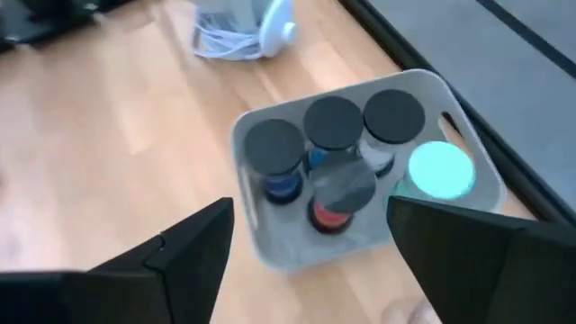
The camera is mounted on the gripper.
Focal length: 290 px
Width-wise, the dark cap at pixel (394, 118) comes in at 4.5 centimetres.
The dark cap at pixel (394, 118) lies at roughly 22.3 centimetres from the camera.
